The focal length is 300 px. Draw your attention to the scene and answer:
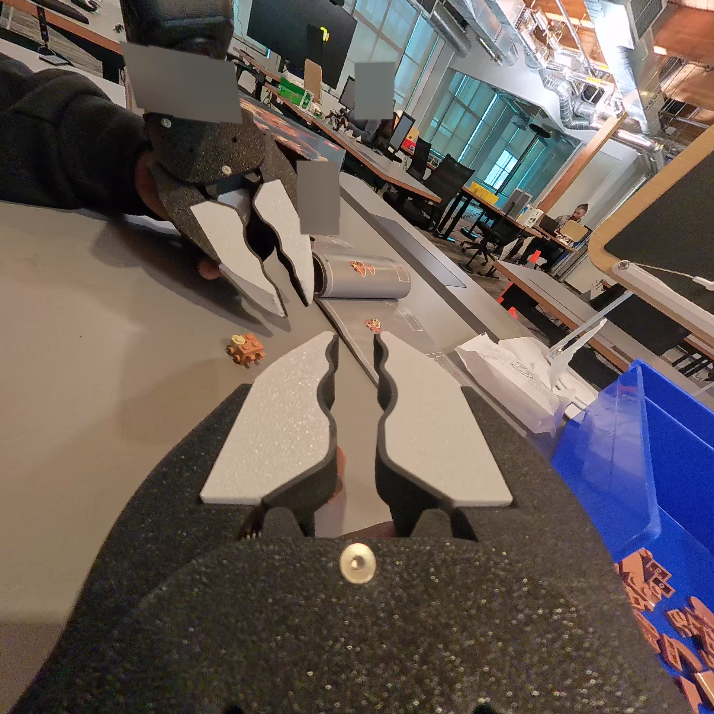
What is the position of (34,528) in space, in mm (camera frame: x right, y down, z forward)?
(-122, 65, 113)

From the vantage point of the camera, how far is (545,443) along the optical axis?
31.2 centimetres

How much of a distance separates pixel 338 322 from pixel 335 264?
0.063 m

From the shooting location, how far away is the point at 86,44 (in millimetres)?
1179

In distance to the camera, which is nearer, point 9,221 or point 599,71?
point 9,221

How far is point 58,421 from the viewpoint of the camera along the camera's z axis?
141mm

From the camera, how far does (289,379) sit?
3.81 inches

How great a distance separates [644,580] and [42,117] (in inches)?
21.71

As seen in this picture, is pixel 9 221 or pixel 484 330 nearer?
pixel 9 221

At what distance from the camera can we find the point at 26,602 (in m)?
0.101

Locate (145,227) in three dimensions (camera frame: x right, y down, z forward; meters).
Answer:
(-0.192, -0.117, 0.272)

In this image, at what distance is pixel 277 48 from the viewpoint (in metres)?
4.405

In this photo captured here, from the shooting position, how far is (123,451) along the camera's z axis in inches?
5.66

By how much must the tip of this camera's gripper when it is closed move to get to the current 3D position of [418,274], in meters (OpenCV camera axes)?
(0.104, -0.130, 0.364)

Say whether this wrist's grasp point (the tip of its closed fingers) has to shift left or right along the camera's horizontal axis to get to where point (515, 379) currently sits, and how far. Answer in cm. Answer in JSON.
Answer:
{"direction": "right", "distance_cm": 16.8}

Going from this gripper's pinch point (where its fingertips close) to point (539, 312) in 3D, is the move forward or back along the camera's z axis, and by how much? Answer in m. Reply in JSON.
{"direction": "forward", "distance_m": 1.473}

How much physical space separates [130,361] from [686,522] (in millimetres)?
516

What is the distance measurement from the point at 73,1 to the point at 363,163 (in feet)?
5.717

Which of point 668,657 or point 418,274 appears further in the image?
point 418,274

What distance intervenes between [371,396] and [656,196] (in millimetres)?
496

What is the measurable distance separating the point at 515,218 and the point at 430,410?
175.80 inches

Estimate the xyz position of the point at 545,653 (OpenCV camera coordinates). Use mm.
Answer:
(26, 41, 41)

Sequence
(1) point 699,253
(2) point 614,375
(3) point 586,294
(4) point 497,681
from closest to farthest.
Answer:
(4) point 497,681 → (1) point 699,253 → (2) point 614,375 → (3) point 586,294

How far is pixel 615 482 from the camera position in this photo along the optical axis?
158 mm

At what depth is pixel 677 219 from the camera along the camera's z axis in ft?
1.277

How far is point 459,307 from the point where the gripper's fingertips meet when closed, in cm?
38.4

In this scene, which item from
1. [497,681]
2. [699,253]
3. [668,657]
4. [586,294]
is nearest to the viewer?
[497,681]
